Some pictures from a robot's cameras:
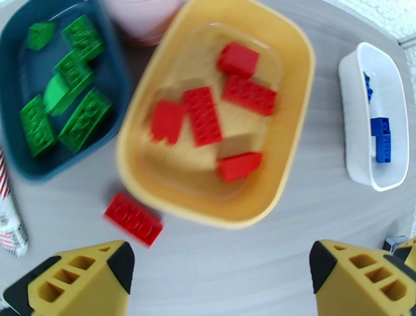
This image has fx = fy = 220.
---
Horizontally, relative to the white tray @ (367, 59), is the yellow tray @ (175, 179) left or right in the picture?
left

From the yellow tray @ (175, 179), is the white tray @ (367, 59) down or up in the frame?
up

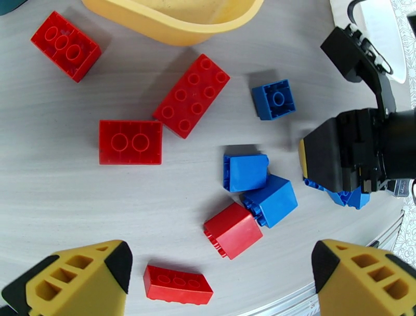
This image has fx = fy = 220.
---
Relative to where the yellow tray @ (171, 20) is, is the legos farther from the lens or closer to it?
farther

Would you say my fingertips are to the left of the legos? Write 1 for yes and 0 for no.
0

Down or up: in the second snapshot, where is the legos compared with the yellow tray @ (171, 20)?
down

